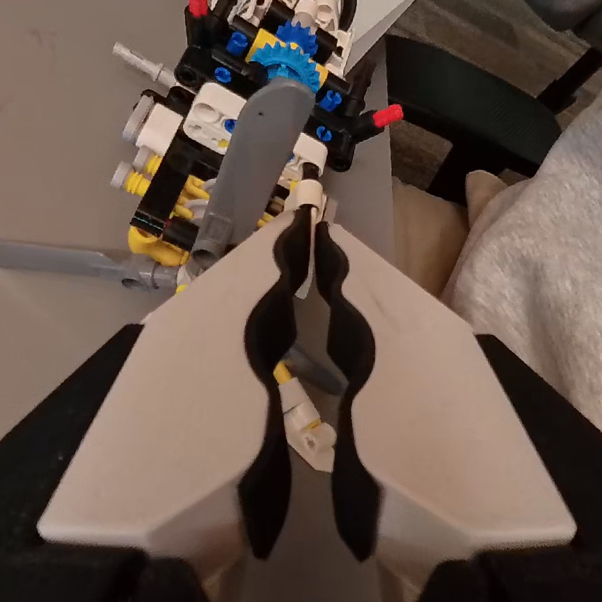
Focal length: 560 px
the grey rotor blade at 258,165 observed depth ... 122 mm
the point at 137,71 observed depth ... 219 mm
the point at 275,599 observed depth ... 151 mm
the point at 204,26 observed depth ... 153 mm
